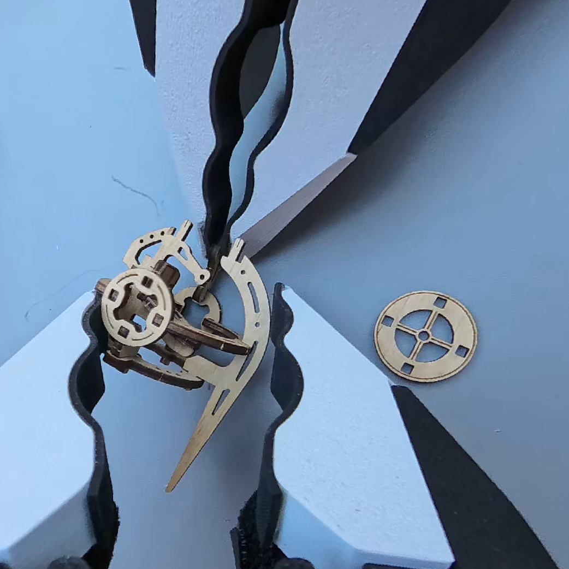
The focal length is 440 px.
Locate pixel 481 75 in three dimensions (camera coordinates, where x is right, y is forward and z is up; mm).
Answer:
(60, 170, 66)

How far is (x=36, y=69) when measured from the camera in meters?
0.197

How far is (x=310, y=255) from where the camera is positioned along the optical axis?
16.7 cm

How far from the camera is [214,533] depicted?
154mm

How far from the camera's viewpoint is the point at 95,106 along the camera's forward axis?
0.621ft

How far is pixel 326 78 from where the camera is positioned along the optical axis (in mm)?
114

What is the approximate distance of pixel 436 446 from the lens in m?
0.083

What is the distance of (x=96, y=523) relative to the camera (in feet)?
0.215

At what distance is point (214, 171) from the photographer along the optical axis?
0.141m

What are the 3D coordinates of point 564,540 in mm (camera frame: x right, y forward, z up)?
(80, 144, -77)

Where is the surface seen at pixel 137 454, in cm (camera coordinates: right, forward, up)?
(-6.0, 16.3, -6.9)

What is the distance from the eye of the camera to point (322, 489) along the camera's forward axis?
7.1 centimetres
